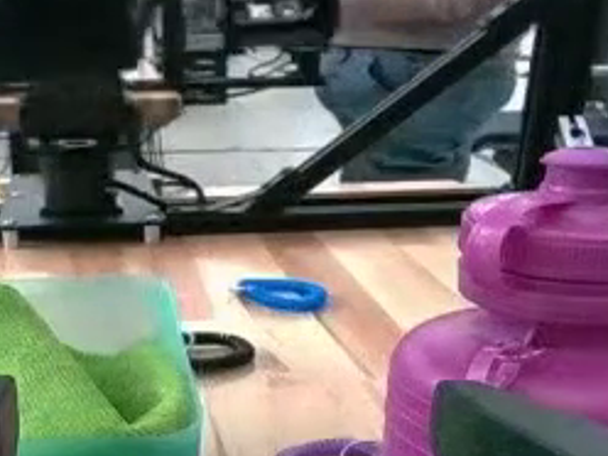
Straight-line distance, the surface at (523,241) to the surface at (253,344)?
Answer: 32.4 cm
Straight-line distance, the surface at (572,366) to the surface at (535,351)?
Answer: 1.0 cm
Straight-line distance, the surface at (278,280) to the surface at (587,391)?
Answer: 41.2 cm
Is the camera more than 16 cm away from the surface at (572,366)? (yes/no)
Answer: Yes
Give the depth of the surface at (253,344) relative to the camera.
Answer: 52.4 cm
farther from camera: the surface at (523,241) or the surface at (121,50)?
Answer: The surface at (121,50)
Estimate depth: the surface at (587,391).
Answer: 21.9 cm
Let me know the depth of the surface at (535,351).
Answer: 22.6 cm
